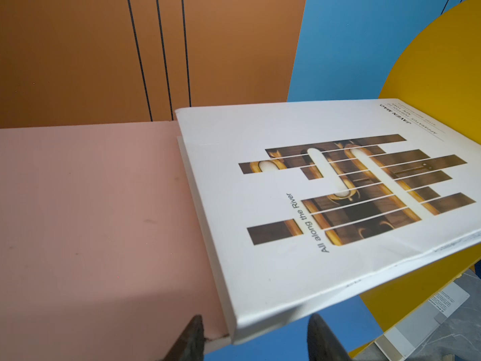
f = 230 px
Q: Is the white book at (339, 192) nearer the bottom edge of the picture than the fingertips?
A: No.
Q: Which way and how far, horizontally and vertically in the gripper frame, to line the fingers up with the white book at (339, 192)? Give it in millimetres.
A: Move 55 millimetres to the right and 26 millimetres up.
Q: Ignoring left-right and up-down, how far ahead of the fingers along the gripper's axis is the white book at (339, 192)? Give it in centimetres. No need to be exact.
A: About 7 centimetres.
